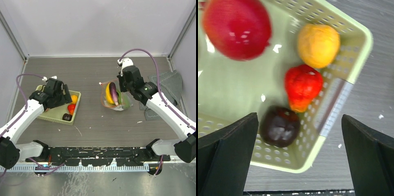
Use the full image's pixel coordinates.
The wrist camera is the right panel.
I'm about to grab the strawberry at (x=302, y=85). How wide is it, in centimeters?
5.3 centimeters
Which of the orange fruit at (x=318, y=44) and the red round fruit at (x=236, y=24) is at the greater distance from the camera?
The farther one is the orange fruit.
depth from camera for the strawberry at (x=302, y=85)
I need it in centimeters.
21.7 centimeters or so.
